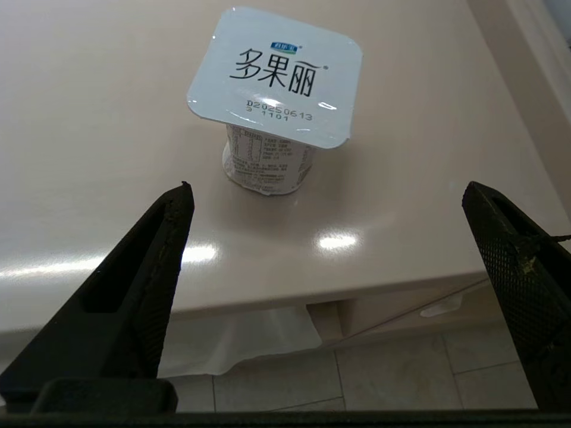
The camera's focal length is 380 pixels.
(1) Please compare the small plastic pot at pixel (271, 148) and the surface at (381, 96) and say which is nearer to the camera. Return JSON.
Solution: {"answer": "small plastic pot at pixel (271, 148)"}
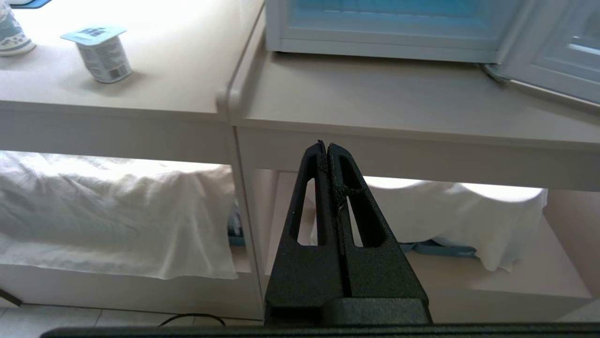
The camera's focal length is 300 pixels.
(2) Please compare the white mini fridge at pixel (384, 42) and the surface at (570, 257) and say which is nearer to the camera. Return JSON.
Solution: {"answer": "white mini fridge at pixel (384, 42)"}
